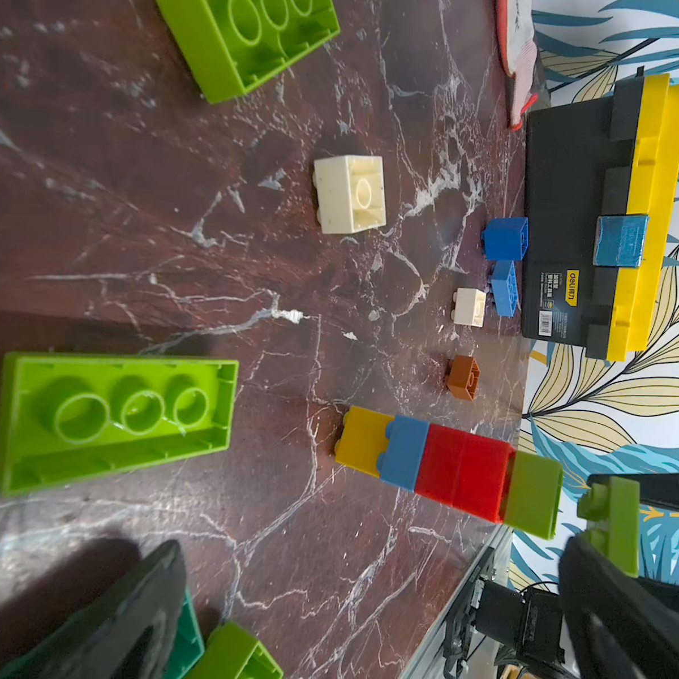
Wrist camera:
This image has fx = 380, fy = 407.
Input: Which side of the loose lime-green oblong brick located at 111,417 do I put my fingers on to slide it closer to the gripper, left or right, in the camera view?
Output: Left.
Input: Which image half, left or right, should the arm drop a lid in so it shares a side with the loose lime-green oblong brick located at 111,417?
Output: Left.
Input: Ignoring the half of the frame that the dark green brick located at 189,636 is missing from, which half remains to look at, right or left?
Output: Left.
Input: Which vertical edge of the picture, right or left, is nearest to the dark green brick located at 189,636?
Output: Left.
